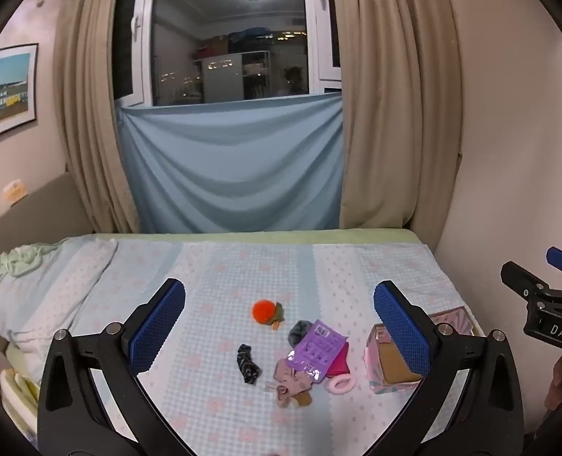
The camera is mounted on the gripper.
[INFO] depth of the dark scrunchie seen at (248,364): 510mm
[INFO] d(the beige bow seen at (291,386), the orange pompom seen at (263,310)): 265mm
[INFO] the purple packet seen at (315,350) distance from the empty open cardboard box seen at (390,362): 225mm
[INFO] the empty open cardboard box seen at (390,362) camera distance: 492mm
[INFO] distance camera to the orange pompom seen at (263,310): 674mm
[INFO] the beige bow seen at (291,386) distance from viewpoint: 468mm
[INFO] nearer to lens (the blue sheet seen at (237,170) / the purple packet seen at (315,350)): the purple packet
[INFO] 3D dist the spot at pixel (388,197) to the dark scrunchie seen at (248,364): 879mm
